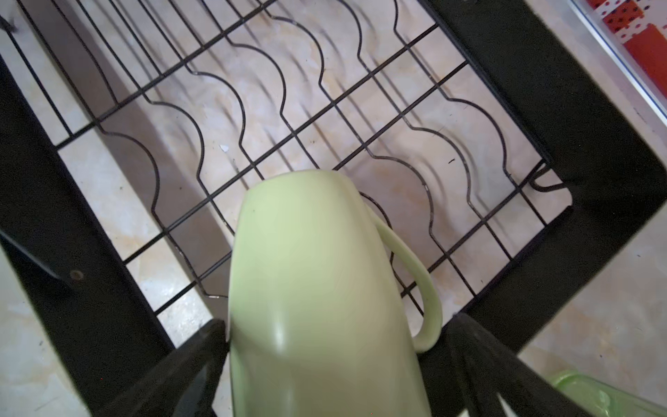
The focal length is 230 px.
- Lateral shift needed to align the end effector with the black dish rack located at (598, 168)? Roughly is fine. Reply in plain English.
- About 17 cm to the right, I think.
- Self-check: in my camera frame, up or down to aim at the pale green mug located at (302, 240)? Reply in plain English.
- It has to go up to point at the pale green mug located at (302, 240).
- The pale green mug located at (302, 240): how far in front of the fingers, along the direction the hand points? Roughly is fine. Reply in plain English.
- Approximately 1 cm.
